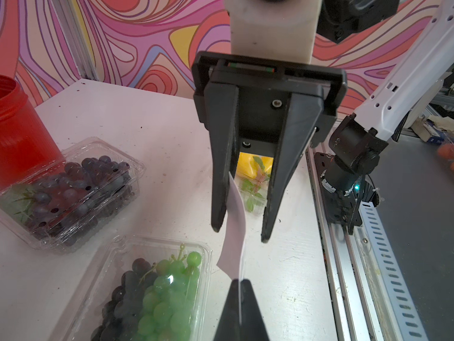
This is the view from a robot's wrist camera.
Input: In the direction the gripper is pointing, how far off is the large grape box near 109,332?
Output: 2.2 inches.
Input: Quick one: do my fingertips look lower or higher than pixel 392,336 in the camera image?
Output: Higher.
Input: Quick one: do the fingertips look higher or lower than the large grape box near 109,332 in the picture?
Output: Higher.
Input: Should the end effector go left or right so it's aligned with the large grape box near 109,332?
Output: Left.
